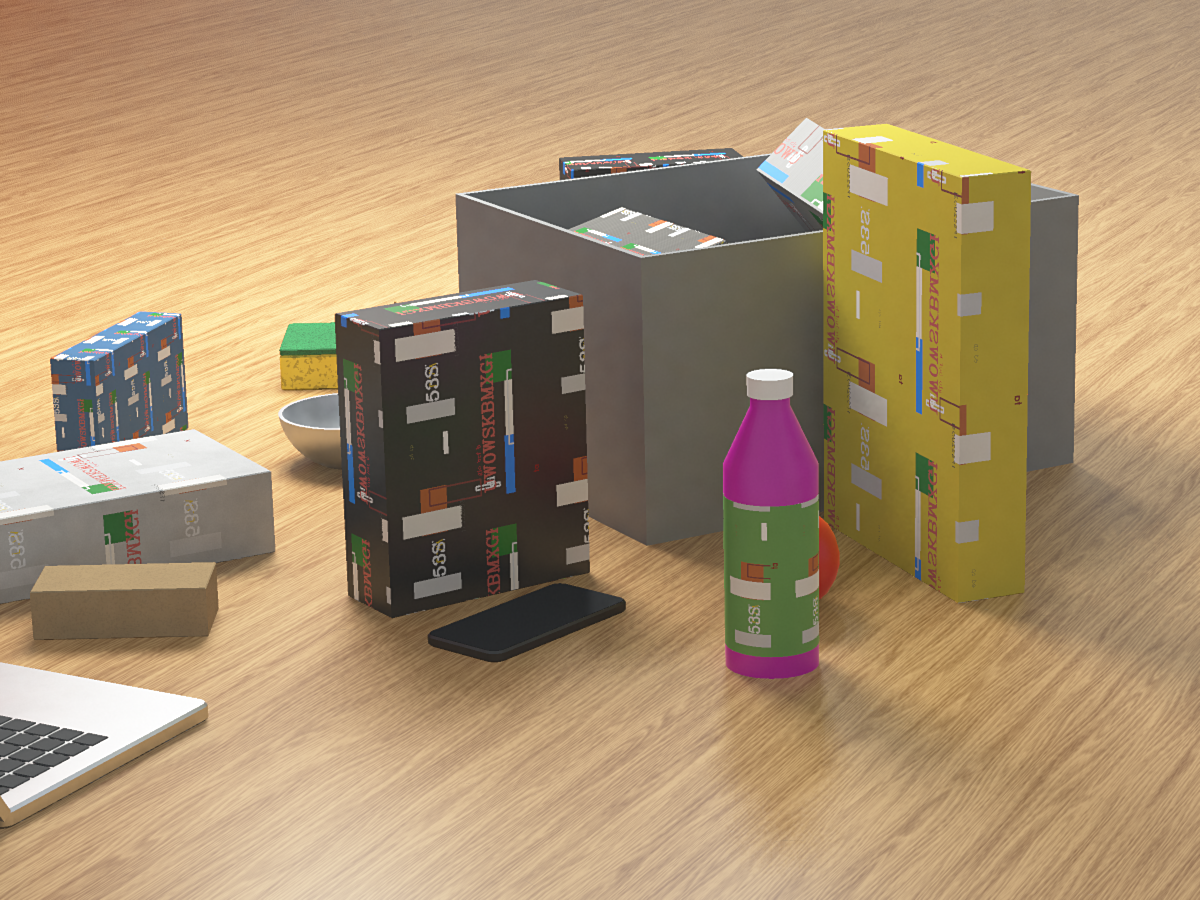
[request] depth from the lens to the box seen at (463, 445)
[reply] roughly 2.12 meters
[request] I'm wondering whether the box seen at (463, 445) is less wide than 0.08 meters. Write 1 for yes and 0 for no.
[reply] 0
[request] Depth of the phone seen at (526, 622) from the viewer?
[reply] roughly 2.08 meters
